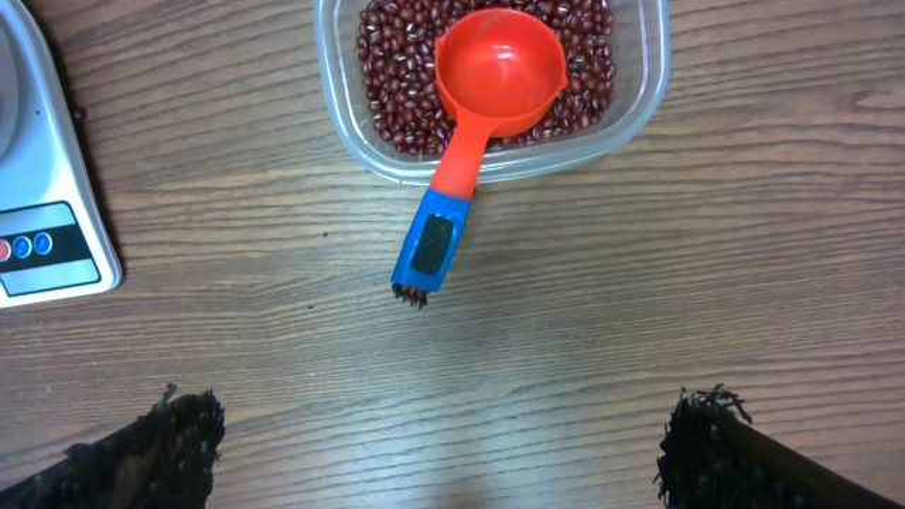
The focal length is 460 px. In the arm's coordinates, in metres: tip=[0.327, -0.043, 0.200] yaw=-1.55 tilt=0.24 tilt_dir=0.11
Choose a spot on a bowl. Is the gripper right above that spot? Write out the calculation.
Bowl: at (639, 41)
Where the gripper would land: (458, 247)
Offset right in the image ≈ 0.085 m
Offset up in the image ≈ 0.110 m
Image right, in the arm's axes = (cos(yaw), sin(yaw)) = (cos(-1.55), sin(-1.55)) = (0.021, -1.000)
Image up, in the arm's axes = (-sin(yaw), cos(yaw)) = (1.000, 0.021)
Move = offset right * image right + offset up * image up = 0.085 * (0.021, -1.000) + 0.110 * (1.000, 0.021) = (0.112, -0.083) m
Goal = tip + move = (0.327, -0.043) + (0.112, -0.083) = (0.439, -0.126) m
Length of the move = sqrt(0.112^2 + (-0.083)^2) = 0.139 m
Lined up (within 0.02 m)? 0.139 >= 0.02, so no
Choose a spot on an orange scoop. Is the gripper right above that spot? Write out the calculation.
Orange scoop: at (501, 58)
Where the gripper would land: (458, 247)
Offset right in the image ≈ 0.023 m
Offset up in the image ≈ 0.109 m
Image right, in the arm's axes = (cos(yaw), sin(yaw)) = (cos(-1.55), sin(-1.55)) = (0.021, -1.000)
Image up, in the arm's axes = (-sin(yaw), cos(yaw)) = (1.000, 0.021)
Move = offset right * image right + offset up * image up = 0.023 * (0.021, -1.000) + 0.109 * (1.000, 0.021) = (0.109, -0.021) m
Goal = tip + move = (0.327, -0.043) + (0.109, -0.021) = (0.436, -0.064) m
Length of the move = sqrt(0.109^2 + (-0.021)^2) = 0.111 m
Lined up (within 0.02 m)? 0.111 >= 0.02, so no
